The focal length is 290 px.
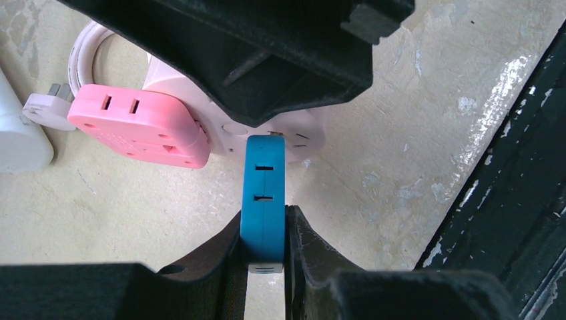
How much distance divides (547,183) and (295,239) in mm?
163

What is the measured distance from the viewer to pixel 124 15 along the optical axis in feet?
0.217

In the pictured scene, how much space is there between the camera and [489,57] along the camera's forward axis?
0.574ft

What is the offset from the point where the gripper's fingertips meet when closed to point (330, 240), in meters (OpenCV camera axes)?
(0.039, 0.031, 0.056)

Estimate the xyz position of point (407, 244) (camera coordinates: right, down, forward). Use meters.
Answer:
(0.080, 0.055, 0.191)

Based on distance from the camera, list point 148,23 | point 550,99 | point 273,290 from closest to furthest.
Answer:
point 148,23
point 550,99
point 273,290

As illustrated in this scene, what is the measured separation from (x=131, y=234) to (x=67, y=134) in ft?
0.367

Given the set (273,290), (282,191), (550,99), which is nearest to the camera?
(282,191)

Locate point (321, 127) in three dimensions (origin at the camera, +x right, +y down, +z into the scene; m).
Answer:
(0.016, -0.017, 0.135)

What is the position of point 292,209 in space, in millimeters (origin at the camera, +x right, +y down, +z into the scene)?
(2, 24, 146)

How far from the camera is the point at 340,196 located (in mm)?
201

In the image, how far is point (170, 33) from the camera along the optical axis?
0.251 ft

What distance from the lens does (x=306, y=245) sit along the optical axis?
0.098m

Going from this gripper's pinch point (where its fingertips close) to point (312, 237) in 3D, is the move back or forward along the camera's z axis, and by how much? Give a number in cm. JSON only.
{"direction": "back", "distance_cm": 4.0}

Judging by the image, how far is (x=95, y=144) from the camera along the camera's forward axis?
9.94 inches

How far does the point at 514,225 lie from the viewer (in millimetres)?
172

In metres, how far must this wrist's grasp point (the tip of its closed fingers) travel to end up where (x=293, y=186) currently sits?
0.062

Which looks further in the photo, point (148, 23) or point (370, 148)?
point (370, 148)

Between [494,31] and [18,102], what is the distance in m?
0.381

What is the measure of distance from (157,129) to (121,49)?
0.544 ft

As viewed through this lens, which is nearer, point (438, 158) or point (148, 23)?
point (148, 23)

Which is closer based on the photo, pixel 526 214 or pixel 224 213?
pixel 526 214

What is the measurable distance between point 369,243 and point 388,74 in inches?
4.54

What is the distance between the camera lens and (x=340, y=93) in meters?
0.069

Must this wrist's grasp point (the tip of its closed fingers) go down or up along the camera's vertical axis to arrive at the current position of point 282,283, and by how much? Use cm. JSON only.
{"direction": "down", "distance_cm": 6.6}

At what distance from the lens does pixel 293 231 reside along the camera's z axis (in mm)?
115

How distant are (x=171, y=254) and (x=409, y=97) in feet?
0.717
